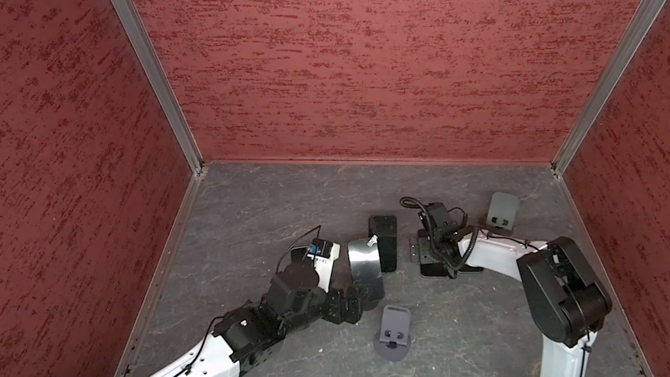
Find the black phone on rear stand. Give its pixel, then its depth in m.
(385, 228), 0.940 m
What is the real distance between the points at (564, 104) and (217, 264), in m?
1.069
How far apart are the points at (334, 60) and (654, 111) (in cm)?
76.7
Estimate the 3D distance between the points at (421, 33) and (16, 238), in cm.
89.4
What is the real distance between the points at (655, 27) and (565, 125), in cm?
33.2
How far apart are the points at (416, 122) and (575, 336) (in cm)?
75.0
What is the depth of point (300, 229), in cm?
107.4
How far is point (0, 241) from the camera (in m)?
0.589
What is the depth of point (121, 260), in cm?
89.0
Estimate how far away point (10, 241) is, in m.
0.607
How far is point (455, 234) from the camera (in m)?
0.762
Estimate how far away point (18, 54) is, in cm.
62.0
